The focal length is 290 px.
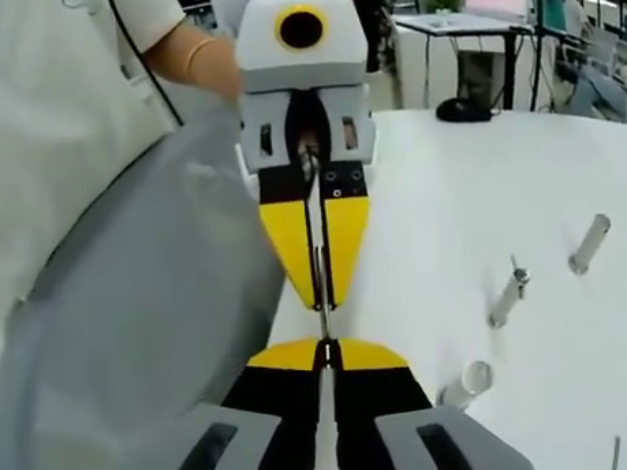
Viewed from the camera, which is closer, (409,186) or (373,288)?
(373,288)

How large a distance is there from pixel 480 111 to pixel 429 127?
11.0 cm

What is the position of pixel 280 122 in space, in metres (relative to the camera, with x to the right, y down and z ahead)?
(-0.018, -0.062, 0.150)

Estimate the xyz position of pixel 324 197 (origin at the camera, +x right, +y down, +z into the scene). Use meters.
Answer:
(0.005, -0.017, 0.131)

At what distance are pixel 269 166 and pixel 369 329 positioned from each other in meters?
0.158

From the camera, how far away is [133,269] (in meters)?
0.211

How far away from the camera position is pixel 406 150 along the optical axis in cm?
40.5

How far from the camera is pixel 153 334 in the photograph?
0.216 metres

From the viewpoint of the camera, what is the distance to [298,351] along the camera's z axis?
3.82 inches

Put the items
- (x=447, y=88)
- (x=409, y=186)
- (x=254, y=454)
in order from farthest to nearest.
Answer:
(x=447, y=88)
(x=409, y=186)
(x=254, y=454)

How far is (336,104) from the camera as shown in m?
0.154

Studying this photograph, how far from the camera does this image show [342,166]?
13.7 centimetres

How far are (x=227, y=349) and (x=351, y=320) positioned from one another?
13.4cm

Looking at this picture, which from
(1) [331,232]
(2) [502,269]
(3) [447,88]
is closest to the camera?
(1) [331,232]

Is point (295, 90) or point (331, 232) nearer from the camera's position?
point (331, 232)

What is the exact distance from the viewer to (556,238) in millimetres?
235

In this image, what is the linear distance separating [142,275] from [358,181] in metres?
0.197

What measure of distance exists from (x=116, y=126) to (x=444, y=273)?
12.39 inches

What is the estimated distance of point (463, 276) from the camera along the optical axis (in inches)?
9.45

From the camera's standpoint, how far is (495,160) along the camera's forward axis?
0.350m

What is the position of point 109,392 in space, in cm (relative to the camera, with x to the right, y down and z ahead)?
(-17.2, 13.8, 17.3)

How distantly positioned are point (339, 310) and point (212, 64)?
11.73 inches
